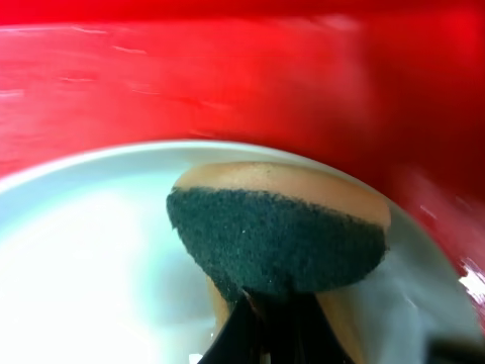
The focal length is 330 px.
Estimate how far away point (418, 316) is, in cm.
11.6
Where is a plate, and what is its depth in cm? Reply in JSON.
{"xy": [81, 282], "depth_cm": 9.6}
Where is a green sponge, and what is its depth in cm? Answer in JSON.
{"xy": [274, 246], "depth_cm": 8.9}
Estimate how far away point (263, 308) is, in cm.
8.4
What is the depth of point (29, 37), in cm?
8.2
